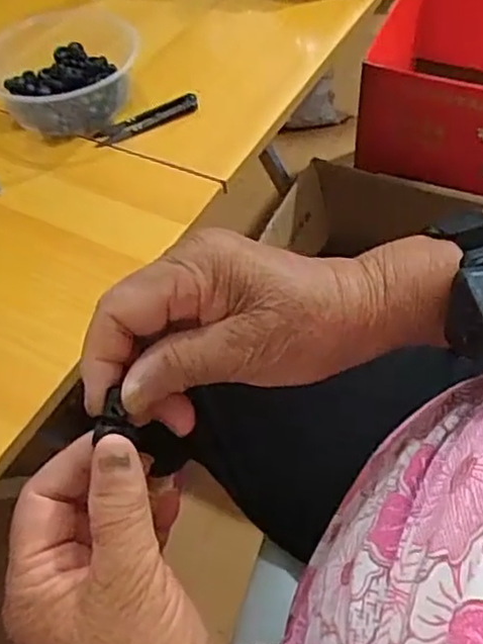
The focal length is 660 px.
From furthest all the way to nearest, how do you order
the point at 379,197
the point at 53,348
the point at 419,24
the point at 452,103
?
the point at 419,24 → the point at 379,197 → the point at 452,103 → the point at 53,348

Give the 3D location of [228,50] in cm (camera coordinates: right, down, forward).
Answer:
(-1.4, -30.7, 74.4)

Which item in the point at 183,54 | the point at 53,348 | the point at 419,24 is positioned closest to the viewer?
the point at 53,348

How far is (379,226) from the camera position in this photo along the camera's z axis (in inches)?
39.47

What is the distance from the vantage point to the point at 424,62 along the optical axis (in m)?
1.164

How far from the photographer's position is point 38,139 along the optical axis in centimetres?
59.4

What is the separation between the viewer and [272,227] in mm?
946

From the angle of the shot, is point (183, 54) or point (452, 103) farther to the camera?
point (452, 103)

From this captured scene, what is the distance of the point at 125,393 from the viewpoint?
0.877 feet

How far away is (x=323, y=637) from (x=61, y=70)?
0.538m

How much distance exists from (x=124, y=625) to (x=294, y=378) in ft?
0.368

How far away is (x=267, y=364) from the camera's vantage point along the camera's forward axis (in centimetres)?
26.7

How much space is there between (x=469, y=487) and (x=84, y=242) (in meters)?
0.372

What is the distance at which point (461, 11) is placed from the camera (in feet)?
3.539

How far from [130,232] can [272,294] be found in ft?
0.941

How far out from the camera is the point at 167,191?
21.75 inches

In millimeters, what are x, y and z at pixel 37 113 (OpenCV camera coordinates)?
(-181, -185, 591)

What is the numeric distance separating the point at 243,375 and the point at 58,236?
1.003 ft

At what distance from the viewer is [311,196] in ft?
3.265

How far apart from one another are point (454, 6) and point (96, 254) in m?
0.866

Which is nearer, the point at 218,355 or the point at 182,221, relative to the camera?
the point at 218,355

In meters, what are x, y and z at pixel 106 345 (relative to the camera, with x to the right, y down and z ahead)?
(-0.054, 0.009, 0.268)

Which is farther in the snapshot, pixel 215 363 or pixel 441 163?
pixel 441 163
